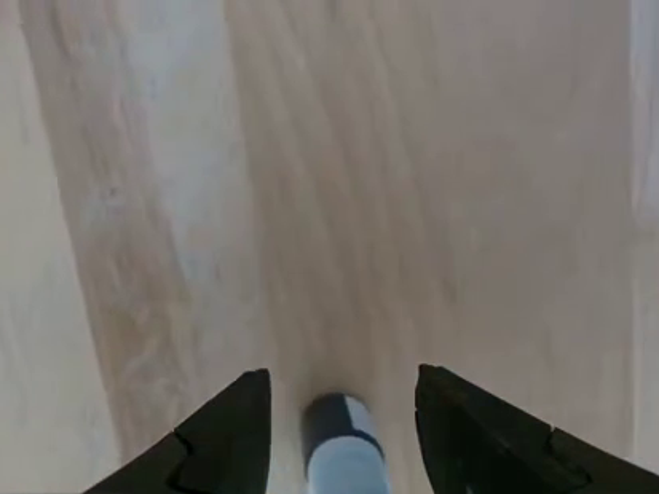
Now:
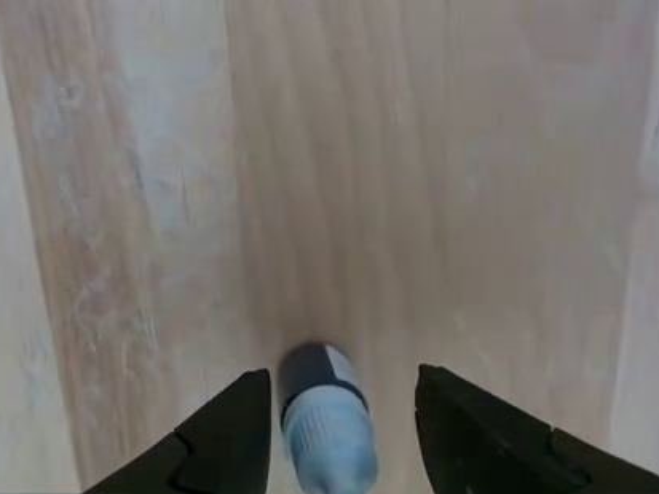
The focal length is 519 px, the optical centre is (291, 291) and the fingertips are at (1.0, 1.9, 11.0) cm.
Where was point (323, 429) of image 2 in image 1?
[341, 478]
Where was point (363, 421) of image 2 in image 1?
[377, 469]
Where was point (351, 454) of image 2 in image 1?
out of view
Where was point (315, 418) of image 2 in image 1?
[335, 468]
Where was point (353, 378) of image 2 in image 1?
[370, 426]
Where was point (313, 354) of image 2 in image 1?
[334, 406]
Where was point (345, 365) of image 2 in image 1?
[363, 414]
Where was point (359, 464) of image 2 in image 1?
out of view
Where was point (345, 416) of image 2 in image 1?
[362, 465]
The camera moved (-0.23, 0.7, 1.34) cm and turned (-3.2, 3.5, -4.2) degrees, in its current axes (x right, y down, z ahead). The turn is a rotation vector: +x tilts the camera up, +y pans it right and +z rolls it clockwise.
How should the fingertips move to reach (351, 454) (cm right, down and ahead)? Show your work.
Same point in image 1: out of view, so can't triangulate
Depth by eye ≈ 9.3 cm
Right of the camera = (x - centre x) × depth / focal length = (351 - 291) × 9.3 / 519 = 1.1 cm
Down from the camera = (y - centre y) × depth / focal length = (454 - 291) × 9.3 / 519 = 2.9 cm
From the fingertips = (right, down, depth) - fingertips = (1.1, 2.9, 9.3) - (1.0, 1.9, 11.0) = (0.1, 1.0, -1.7) cm
Between the fingers? yes
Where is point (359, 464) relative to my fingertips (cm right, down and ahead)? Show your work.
Same point in image 1: out of view, so can't triangulate
Depth by eye ≈ 9.3 cm
Right of the camera = (x - centre x) × depth / focal length = (359 - 291) × 9.3 / 519 = 1.2 cm
Down from the camera = (y - centre y) × depth / focal length = (464 - 291) × 9.3 / 519 = 3.1 cm
From the fingertips = (right, down, depth) - fingertips = (1.2, 3.1, 9.3) - (1.0, 1.9, 11.0) = (0.2, 1.2, -1.7) cm
Between the fingers? yes
